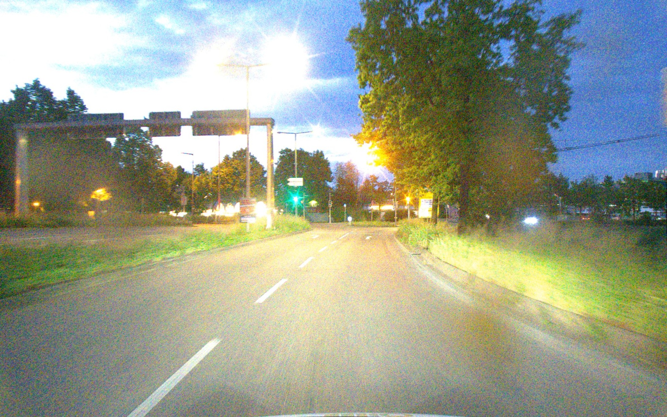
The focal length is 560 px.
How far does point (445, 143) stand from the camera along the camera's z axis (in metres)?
19.8

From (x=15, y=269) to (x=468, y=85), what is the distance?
14.5 meters

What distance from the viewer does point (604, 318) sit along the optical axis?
6.43 meters

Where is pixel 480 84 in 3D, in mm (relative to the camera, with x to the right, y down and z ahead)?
(5377, -4346, 21277)

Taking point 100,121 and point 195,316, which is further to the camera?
point 100,121

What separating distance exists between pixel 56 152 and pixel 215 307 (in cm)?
5163

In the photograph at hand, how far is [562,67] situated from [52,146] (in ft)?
188

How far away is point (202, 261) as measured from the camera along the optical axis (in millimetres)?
16180

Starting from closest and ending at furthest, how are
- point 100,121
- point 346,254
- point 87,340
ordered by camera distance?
point 87,340 → point 346,254 → point 100,121

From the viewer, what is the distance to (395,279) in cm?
1262

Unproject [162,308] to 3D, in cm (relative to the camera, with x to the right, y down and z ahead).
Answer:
(-266, 149, 847)

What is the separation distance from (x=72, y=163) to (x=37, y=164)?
3340 mm

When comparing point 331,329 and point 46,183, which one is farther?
point 46,183

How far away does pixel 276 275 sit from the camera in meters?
13.1

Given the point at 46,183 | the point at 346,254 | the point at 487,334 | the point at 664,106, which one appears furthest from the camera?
the point at 46,183

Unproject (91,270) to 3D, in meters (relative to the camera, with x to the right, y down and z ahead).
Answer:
(-4.66, 1.17, 10.55)

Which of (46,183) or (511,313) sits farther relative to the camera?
(46,183)

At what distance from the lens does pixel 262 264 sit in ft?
50.5

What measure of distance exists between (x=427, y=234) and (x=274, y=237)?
37.7 feet

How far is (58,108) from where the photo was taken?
5247 cm

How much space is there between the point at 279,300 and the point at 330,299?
894 mm

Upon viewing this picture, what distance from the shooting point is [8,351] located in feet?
19.2

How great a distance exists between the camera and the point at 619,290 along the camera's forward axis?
6339 mm
